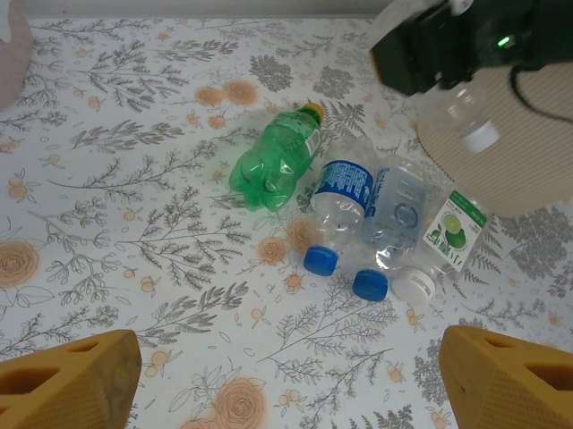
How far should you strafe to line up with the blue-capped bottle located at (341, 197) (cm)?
Right 5.3 cm

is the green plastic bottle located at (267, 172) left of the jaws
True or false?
True

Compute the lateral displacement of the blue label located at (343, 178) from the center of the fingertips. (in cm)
Right 5.6 cm

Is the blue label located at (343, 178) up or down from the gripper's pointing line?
Down

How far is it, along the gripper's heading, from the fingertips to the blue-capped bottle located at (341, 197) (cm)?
25.0 cm

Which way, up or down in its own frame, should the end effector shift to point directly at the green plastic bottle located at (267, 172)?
Down

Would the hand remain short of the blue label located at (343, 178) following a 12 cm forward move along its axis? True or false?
True

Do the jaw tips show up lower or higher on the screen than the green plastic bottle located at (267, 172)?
Lower

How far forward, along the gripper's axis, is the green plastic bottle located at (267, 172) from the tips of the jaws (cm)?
23.3 cm

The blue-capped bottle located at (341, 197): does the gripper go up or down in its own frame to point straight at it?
Down

